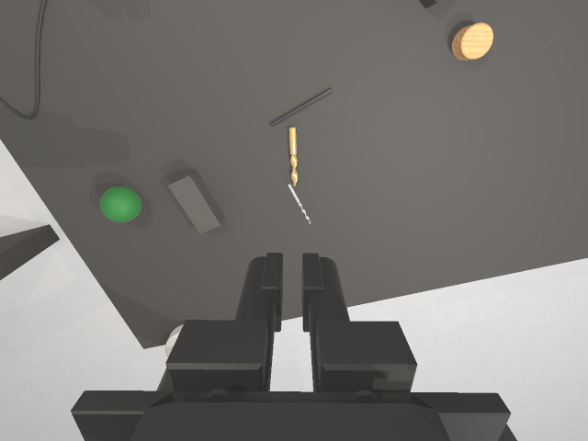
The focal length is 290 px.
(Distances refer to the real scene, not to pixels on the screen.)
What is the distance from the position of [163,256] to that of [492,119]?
1.462 ft

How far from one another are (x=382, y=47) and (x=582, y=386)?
7.555 feet

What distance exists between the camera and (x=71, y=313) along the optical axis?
1.37 m

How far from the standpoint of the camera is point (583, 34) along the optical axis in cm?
29.8

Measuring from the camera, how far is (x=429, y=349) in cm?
149.5

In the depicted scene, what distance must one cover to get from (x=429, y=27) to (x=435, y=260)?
0.29m

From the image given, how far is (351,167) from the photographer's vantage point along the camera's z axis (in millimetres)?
355

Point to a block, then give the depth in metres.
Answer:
[197, 201], 0.344 metres

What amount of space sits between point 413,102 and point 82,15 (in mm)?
349

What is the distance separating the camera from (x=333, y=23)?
29.2cm

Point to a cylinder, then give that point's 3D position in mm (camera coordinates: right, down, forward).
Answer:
[472, 41], at (172, -172, 282)

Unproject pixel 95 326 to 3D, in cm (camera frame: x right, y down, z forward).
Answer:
(-95.5, 51.0, 140.5)

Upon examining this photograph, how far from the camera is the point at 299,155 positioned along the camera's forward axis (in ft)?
1.14

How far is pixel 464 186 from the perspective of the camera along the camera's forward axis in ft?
1.20

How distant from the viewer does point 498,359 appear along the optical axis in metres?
1.53

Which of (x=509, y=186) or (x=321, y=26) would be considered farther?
(x=509, y=186)

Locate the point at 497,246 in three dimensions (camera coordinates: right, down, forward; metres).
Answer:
(0.282, 0.036, 0.406)

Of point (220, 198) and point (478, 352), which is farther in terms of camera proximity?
point (478, 352)

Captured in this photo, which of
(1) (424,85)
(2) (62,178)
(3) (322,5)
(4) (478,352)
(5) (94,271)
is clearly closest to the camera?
(3) (322,5)

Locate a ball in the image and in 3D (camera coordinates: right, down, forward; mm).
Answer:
[120, 204], at (-196, -18, 331)
